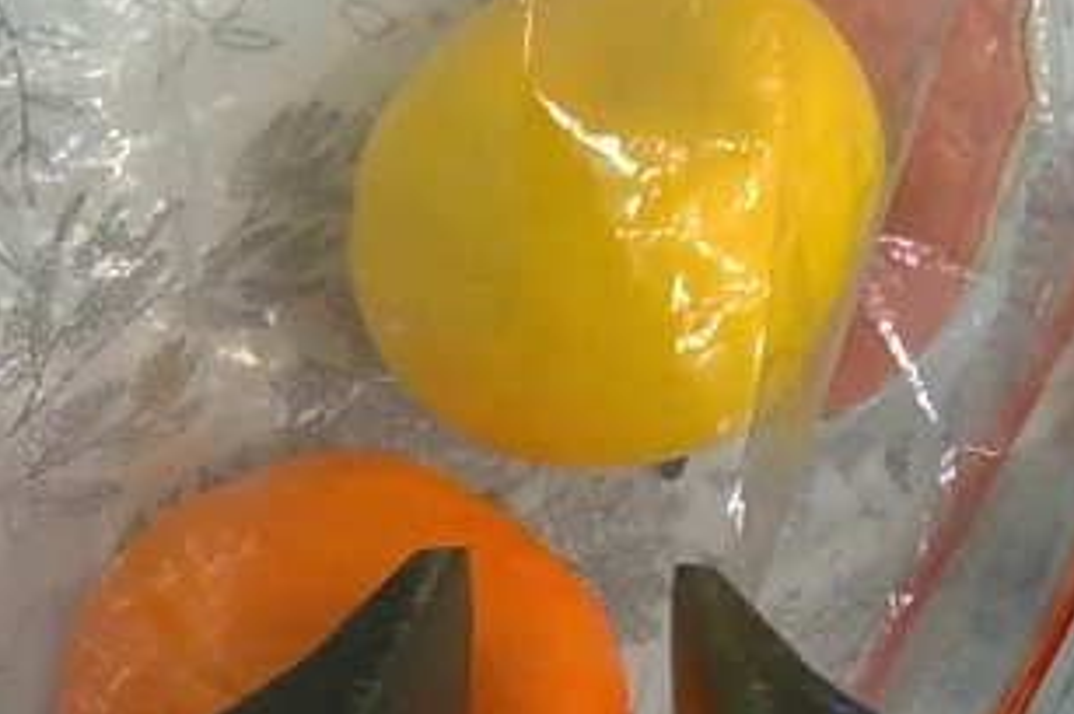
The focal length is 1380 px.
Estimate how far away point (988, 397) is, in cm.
32.6
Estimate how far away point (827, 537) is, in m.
0.304
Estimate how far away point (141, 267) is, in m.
0.193
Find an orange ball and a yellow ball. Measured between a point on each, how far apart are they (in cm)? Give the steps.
Orange ball: pixel (222, 656), depth ≈ 16.2 cm
Yellow ball: pixel (606, 201), depth ≈ 16.8 cm
Difference across the image ≈ 7.1 cm
Depth difference = 16.8 − 16.2 = 0.6 cm
Total distance = √(difference across the image² + depth difference²) = √(7.1² + 0.6²) = 7.1 cm
